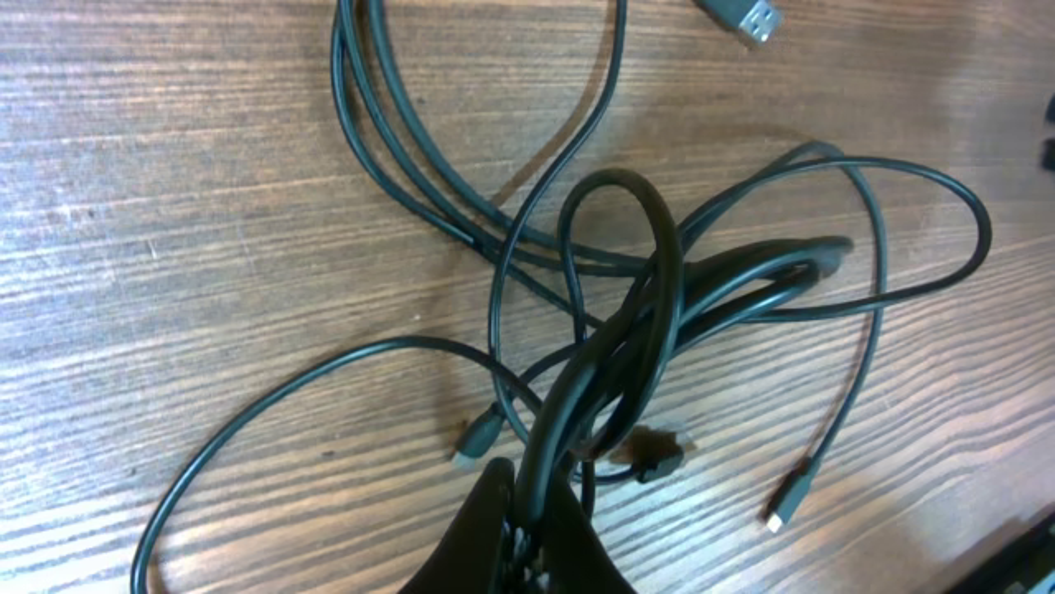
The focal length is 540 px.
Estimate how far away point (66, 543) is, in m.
0.133
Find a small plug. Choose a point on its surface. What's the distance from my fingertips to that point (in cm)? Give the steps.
Where the fingertips would meet: pixel (523, 488), depth ≈ 9.5 cm
Small plug: pixel (478, 438), depth ≈ 17.7 cm
Ahead = object depth - fingertip depth = 17.7 - 9.5 = 8.2 cm
Right of the fingertips ≈ -1.5 cm
Down from the fingertips ≈ 1.2 cm
Distance = √(ahead² + right² + down²) = √(8.2² + (-1.5)² + 1.2²) = 8.4 cm
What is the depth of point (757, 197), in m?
0.222
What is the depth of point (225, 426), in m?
0.144
